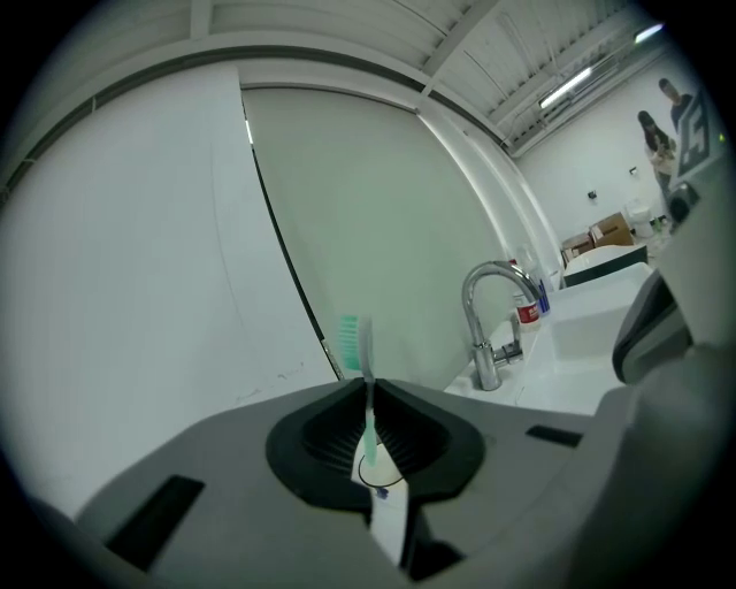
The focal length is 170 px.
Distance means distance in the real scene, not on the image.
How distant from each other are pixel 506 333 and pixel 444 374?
250mm

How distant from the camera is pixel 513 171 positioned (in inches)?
63.16

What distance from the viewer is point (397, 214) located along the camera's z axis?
0.658 m

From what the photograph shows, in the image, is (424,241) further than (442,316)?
Yes

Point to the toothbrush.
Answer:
[366,345]

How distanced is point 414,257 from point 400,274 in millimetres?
110

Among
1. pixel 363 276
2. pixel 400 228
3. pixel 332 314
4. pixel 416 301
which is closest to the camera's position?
pixel 332 314

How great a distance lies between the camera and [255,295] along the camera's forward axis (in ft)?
0.763

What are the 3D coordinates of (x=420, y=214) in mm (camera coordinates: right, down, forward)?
(234, -359, 732)

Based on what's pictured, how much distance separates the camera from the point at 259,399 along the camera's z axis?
197 mm

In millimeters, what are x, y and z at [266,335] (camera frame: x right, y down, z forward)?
(-148, 60, 225)

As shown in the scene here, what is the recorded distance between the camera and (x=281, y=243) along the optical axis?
1.416 feet

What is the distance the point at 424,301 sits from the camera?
59.4 centimetres

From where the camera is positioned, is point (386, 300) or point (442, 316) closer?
point (386, 300)

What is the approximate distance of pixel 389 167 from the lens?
2.444 ft

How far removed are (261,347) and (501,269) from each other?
0.369 m

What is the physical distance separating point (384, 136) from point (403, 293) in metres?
1.010

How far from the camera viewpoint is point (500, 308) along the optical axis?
0.861 meters
